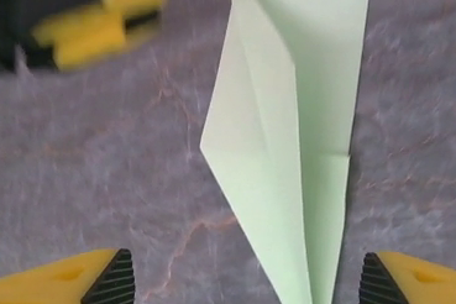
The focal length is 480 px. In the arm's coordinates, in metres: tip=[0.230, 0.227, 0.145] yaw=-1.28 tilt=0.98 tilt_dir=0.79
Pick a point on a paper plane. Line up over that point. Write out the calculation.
Paper plane: pixel (289, 156)
Going straight down, the gripper lands at: (441, 272)
Error right in the picture ≈ -0.069 m
Error up in the picture ≈ 0.058 m
Picture right, in the arm's axes = (cos(yaw), sin(yaw)) = (cos(-1.28), sin(-1.28)) = (0.287, -0.958)
Picture up, in the arm's axes = (-sin(yaw), cos(yaw)) = (0.958, 0.287)
Move = error right × picture right + error up × picture up = -0.069 × (0.287, -0.958) + 0.058 × (0.958, 0.287) = (0.036, 0.083) m
Target = tip + move = (0.230, 0.227) + (0.036, 0.083) = (0.266, 0.310) m
Length of the move = √(0.036² + 0.083²) = 0.090 m
Lined up before moving (within 0.02 m)? 0.090 ≥ 0.02, so no
